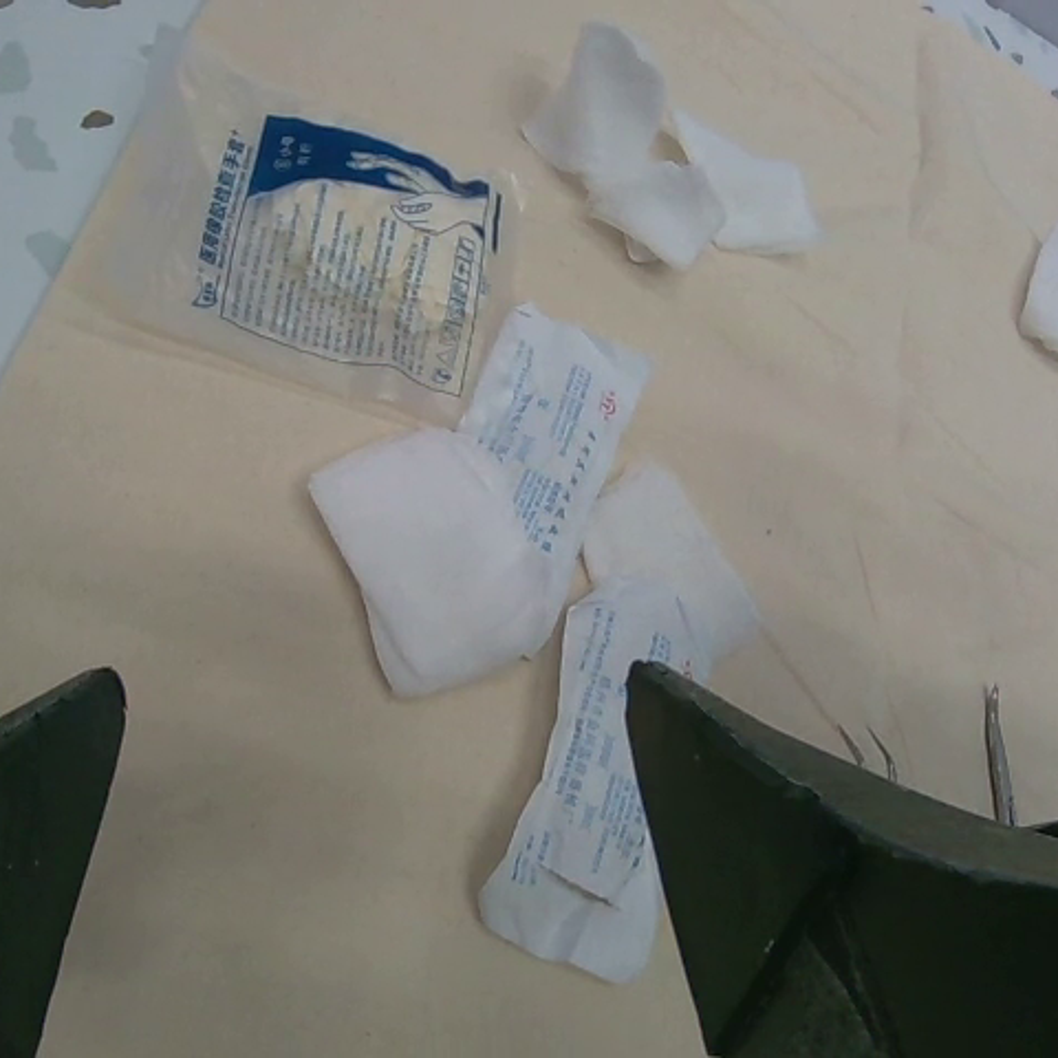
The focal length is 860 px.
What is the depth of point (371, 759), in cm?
22.7
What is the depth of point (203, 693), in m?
0.216
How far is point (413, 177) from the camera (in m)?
0.274
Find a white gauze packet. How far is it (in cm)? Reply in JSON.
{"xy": [571, 893], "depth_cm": 22.9}
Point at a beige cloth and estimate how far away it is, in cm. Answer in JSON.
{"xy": [895, 463], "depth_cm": 33.9}
